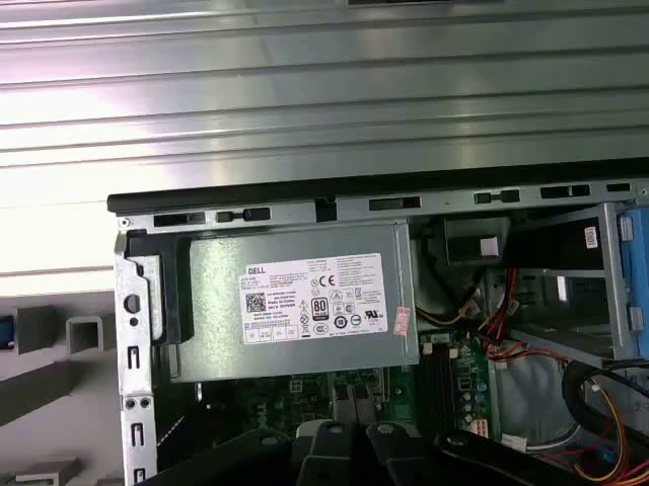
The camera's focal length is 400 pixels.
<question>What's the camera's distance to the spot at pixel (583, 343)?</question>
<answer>25.6 centimetres</answer>
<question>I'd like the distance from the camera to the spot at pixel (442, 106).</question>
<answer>38.4 centimetres</answer>
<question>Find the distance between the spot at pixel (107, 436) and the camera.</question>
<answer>35.9 centimetres</answer>
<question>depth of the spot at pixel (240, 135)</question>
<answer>38.0 centimetres</answer>
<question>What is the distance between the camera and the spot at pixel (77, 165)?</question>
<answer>37.6 centimetres</answer>
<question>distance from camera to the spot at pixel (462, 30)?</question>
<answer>38.8 centimetres</answer>
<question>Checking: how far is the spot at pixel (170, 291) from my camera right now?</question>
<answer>20.5 centimetres</answer>
